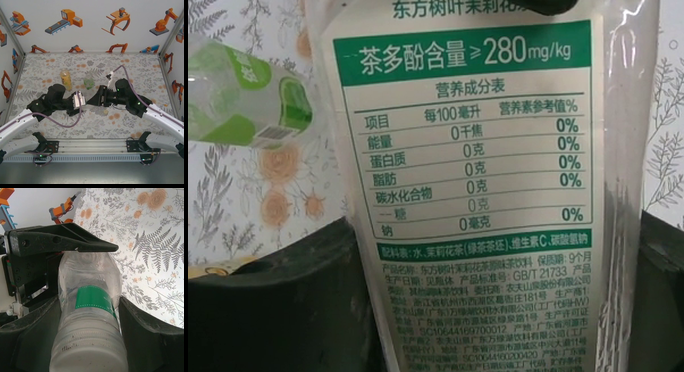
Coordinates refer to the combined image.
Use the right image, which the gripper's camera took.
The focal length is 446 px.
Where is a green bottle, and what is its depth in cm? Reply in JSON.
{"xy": [220, 95], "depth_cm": 27.3}
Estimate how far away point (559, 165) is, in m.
0.09
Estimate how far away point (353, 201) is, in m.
0.09
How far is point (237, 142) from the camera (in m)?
0.31
